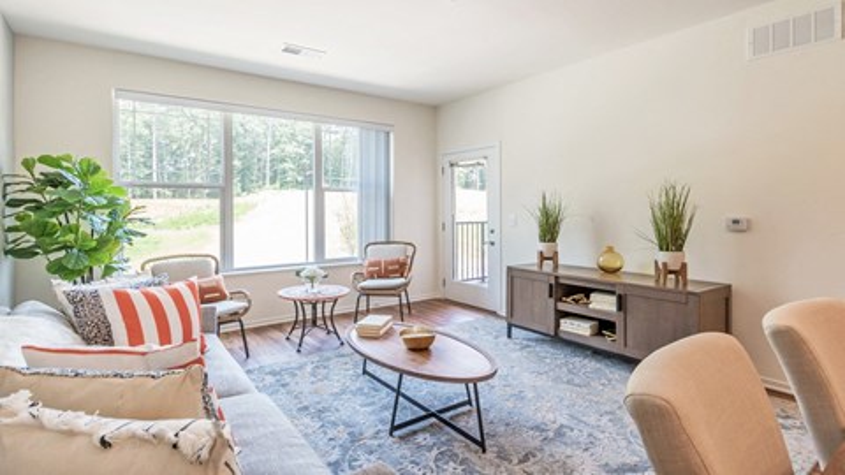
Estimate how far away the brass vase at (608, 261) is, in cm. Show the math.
Opposite edges: (610, 245), (610, 273)
True size ≈ 23.8 cm
Size in the image = 273 - 245 = 28 px
Focal length ≈ 440 px
Distance from the camera = focal length * true size / size in the image = 440 * 23.8 / 28 = 374.0 cm
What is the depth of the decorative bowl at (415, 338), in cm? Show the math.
Opposite edges: (399, 335), (436, 335)
True size ≈ 20.9 cm
Size in the image = 436 - 399 = 37 px
Distance from the camera = focal length * true size / size in the image = 440 * 20.9 / 37 = 248.5 cm
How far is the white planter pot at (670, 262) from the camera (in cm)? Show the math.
Opposite edges: (655, 260), (685, 260)
True size ≈ 22.0 cm
Size in the image = 685 - 655 = 30 px
Distance from the camera = focal length * true size / size in the image = 440 * 22.0 / 30 = 322.7 cm
